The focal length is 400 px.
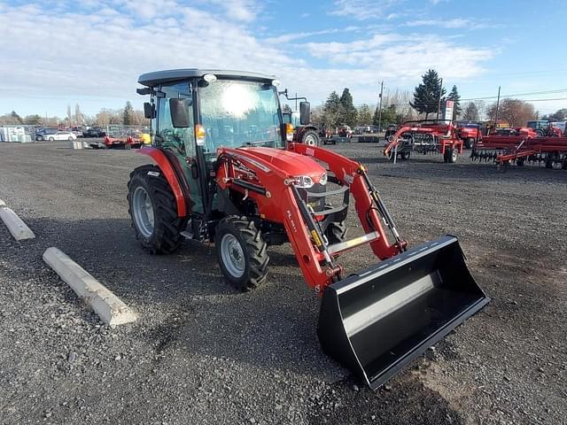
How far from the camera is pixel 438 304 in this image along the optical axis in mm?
3818

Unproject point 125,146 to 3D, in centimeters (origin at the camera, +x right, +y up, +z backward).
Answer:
(-1231, 514, -3100)

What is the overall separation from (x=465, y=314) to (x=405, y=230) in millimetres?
3149

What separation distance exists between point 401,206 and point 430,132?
11863 mm

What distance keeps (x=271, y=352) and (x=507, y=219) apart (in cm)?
611

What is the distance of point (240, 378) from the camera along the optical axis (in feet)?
9.61

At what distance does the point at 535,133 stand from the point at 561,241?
24928 millimetres

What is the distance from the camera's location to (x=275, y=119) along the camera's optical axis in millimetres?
5465

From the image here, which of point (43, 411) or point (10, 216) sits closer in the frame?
point (43, 411)

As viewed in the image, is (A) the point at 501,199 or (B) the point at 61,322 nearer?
(B) the point at 61,322

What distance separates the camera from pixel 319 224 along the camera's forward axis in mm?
4125

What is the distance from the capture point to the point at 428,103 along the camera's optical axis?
63.4m

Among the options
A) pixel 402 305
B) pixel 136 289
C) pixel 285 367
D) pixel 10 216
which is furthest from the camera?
pixel 10 216

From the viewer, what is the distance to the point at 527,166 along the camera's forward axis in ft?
55.3

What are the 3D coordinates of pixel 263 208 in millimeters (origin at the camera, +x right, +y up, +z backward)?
(-216, 43, -4324)

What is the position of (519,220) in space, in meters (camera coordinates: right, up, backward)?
(4.38, -0.14, -7.38)

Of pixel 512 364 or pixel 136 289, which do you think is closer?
pixel 512 364

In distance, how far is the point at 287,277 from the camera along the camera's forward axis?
4688mm

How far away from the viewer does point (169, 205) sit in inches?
203

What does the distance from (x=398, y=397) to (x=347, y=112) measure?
2322 inches

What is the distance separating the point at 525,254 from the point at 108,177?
496 inches

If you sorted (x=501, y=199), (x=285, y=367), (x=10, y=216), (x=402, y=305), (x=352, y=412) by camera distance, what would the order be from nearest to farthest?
1. (x=352, y=412)
2. (x=285, y=367)
3. (x=402, y=305)
4. (x=10, y=216)
5. (x=501, y=199)

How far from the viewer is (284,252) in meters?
5.49
